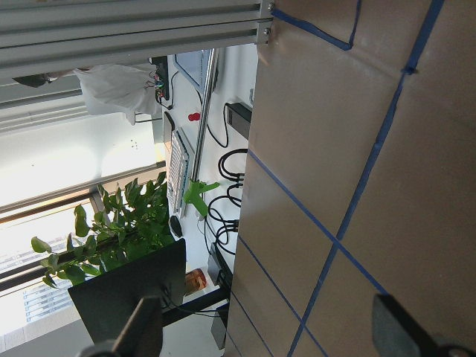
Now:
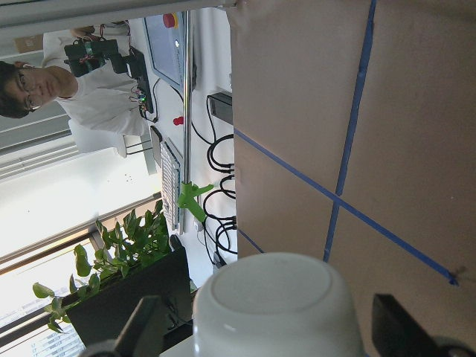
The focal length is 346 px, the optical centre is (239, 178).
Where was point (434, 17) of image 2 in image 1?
[452, 122]
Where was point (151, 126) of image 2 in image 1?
[165, 112]
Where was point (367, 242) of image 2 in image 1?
[357, 287]
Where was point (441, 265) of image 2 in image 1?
[420, 326]
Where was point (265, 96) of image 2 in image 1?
[283, 131]
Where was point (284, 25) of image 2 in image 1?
[311, 77]
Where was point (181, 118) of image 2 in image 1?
[197, 115]
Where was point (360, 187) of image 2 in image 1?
[359, 239]
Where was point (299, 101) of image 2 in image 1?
[315, 148]
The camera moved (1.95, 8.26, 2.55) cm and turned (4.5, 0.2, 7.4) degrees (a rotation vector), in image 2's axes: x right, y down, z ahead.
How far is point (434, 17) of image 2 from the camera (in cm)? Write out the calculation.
In image 1: (452, 122)
Lens distortion: small
Without the rotation = (452, 122) rotated by (-4.5, -0.2, -7.4) degrees = (441, 123)
Shift in y = 123 - 17 = 106 px
Pixels from centre = 123 - 178 = -55 px
Depth = (focal length * move down - pixels from centre * move ahead) / shift = (346 * 8.26 - (-55) * 2.55) / 106 = (2857.96 - (-140.25)) / 106 = 2998.21 / 106 = 28.3 cm
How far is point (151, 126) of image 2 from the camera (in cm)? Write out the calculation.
In image 1: (165, 112)
Lens distortion: small
Without the rotation = (165, 112) rotated by (-4.5, -0.2, -7.4) degrees = (158, 150)
Shift in y = 150 - 126 = 24 px
Pixels from centre = 150 - 178 = -28 px
Depth = (focal length * move down - pixels from centre * move ahead) / shift = (346 * 8.26 - (-28) * 2.55) / 24 = (2857.96 - (-71.4)) / 24 = 2929.36 / 24 = 122.1 cm
